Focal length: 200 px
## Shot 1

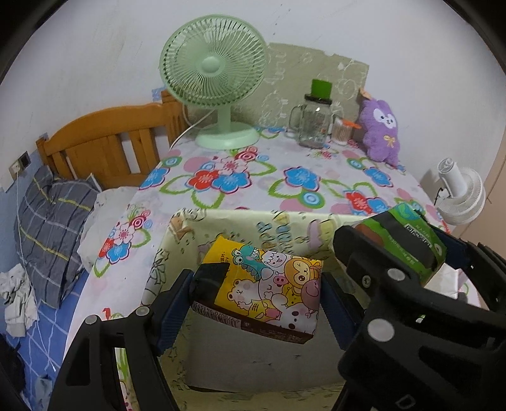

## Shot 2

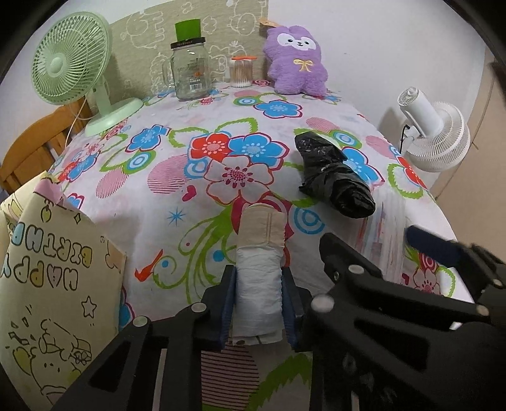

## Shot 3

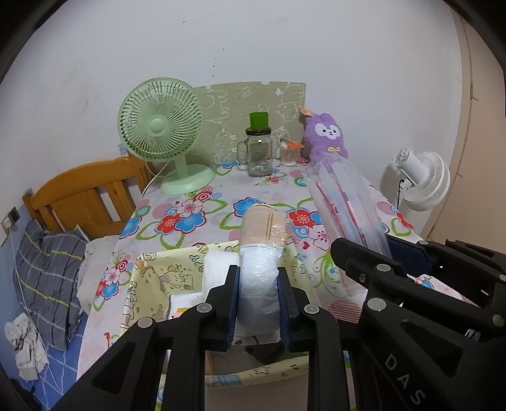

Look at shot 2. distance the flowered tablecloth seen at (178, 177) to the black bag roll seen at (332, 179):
5.8 inches
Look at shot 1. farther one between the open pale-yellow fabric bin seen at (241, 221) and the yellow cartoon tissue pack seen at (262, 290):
The open pale-yellow fabric bin
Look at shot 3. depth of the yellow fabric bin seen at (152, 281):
8.7 inches
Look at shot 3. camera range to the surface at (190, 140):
16.8 inches
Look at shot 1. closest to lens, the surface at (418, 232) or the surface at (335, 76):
The surface at (418, 232)
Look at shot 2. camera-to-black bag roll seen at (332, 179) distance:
5.3 inches
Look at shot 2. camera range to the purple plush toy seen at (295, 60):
11.8 inches
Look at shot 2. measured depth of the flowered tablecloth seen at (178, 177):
7.4 inches
